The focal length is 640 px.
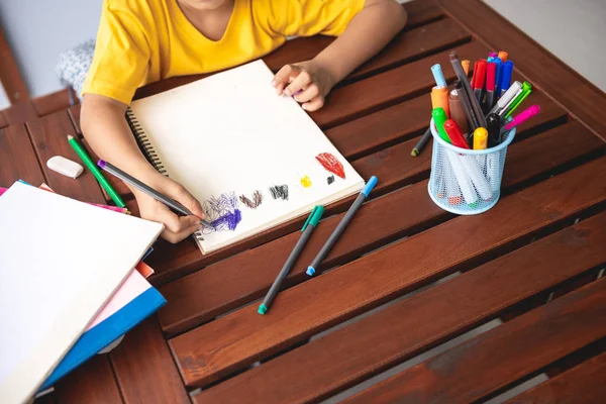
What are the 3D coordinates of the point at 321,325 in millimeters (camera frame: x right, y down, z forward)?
(19, 126, 649)

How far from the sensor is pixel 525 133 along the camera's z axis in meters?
0.85

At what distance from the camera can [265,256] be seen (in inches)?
28.3

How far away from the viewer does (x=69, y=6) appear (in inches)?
67.0

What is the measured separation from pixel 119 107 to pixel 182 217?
25 centimetres

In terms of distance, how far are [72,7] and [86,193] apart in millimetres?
1087

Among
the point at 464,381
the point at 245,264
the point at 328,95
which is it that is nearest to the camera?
the point at 464,381

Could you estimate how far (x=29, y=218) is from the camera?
0.75 m

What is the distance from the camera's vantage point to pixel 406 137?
858 millimetres

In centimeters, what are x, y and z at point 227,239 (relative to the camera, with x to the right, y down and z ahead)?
(-9, 4, 73)

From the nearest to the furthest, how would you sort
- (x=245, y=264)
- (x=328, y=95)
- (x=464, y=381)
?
1. (x=464, y=381)
2. (x=245, y=264)
3. (x=328, y=95)

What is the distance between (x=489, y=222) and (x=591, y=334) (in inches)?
6.7

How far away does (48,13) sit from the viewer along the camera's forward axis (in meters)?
1.69

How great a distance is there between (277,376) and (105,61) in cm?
53

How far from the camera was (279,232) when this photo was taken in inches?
29.5

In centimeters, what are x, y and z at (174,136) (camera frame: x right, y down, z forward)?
(-18, -9, 87)

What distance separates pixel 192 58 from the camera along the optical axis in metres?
0.99

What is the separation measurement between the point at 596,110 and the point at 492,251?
0.30 m

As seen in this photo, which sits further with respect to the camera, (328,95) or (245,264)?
(328,95)

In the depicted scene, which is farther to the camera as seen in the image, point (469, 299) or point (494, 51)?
point (494, 51)

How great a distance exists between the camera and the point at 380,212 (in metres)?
0.76

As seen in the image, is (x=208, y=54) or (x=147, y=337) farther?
(x=208, y=54)

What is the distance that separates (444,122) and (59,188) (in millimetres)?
491
